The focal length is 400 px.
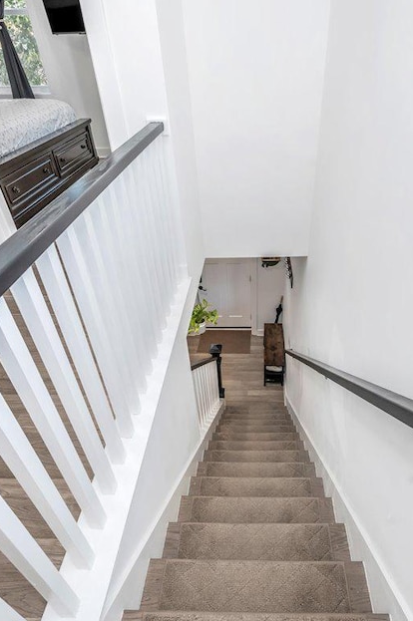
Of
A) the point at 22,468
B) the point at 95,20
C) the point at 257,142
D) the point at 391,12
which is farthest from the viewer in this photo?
the point at 257,142

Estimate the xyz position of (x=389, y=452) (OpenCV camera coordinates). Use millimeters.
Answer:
(638, 492, 1311)

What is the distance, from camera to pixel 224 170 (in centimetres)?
311

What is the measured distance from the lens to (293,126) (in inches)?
112

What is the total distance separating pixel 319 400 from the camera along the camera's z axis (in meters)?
2.88

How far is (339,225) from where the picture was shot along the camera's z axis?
2.20 meters

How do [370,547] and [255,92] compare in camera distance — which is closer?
[370,547]

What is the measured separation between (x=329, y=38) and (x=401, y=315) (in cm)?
206

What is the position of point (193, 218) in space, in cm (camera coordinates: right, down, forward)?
(-8, -67, 297)

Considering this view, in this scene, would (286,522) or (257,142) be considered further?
(257,142)

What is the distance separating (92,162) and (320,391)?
3544 millimetres

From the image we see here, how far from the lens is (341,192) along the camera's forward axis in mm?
2125

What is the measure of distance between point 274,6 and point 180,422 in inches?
101

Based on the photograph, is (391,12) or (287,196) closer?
(391,12)

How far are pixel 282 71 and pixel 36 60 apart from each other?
377cm

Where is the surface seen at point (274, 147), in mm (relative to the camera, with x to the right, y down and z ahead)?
(522, -1213, 2956)

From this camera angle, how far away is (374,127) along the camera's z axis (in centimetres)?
153

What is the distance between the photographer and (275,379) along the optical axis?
646 cm

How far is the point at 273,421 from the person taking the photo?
4.86 metres

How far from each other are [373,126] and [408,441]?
1.20m

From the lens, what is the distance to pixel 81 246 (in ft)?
3.86

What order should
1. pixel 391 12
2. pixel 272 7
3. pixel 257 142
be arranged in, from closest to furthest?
pixel 391 12 < pixel 272 7 < pixel 257 142

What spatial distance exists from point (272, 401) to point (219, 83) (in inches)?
172
